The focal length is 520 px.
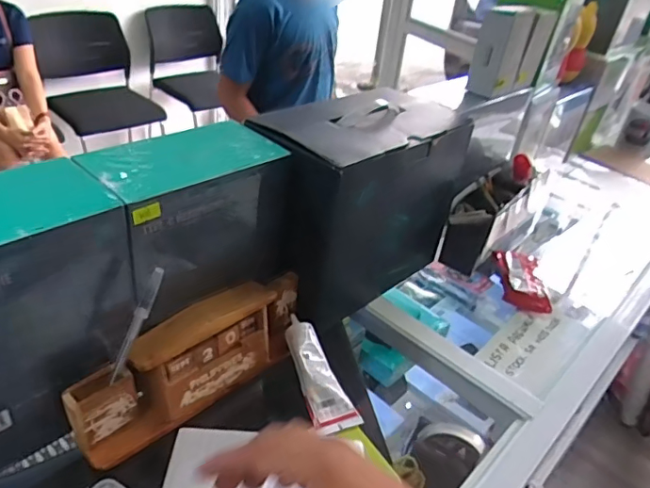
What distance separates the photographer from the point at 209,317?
44.6cm

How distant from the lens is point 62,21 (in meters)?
2.321

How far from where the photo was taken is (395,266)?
2.026 ft

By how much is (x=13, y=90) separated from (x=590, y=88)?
6.433ft

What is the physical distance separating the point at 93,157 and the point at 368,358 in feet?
1.814

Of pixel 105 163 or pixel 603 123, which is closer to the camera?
pixel 105 163

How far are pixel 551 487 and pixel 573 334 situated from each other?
3.816 ft

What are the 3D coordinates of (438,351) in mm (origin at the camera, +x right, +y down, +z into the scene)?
(121, 115, 557)

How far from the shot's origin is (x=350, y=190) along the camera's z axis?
0.474 metres

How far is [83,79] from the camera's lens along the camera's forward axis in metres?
2.461

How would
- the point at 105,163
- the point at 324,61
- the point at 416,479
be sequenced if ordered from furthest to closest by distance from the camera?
the point at 324,61, the point at 416,479, the point at 105,163

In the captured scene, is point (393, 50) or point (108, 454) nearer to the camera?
point (108, 454)

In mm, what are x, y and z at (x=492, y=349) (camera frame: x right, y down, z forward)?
(188, 118, 587)

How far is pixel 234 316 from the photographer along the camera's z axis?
454 millimetres

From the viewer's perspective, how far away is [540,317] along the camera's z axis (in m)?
0.623

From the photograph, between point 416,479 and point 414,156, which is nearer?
point 414,156

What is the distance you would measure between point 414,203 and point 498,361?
0.199 meters

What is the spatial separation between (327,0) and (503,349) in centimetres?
98.6

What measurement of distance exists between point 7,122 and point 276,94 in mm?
1159

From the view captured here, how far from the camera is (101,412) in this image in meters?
0.403

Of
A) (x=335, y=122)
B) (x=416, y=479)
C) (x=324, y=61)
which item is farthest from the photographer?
(x=324, y=61)

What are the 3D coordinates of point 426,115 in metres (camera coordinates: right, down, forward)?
(0.113, -0.143, 0.582)

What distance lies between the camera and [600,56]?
2.832 ft
